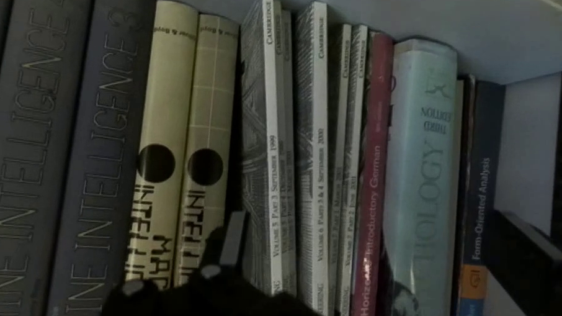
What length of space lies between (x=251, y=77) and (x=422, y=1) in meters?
0.105

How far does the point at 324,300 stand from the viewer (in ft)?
0.758

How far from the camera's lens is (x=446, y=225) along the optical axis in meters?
0.262

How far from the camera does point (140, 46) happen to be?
260mm

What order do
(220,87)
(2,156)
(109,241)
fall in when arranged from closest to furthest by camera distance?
1. (2,156)
2. (109,241)
3. (220,87)

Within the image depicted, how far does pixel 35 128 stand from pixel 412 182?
0.215 meters

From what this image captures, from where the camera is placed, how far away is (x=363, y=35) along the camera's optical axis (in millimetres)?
259

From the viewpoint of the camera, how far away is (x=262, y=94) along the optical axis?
0.797 ft

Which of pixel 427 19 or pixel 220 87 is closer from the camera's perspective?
pixel 427 19

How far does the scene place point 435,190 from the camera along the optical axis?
26.0cm

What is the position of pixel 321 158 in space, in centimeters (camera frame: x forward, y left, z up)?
(23.4, -2.2, 0.0)

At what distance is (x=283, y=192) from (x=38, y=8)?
0.167m

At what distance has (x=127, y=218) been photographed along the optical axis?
9.90 inches

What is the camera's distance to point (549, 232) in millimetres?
273

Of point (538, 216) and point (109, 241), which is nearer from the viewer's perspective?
point (109, 241)

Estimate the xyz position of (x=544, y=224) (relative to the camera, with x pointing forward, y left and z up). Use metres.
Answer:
(0.278, -0.174, -0.044)

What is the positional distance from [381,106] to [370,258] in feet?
0.306
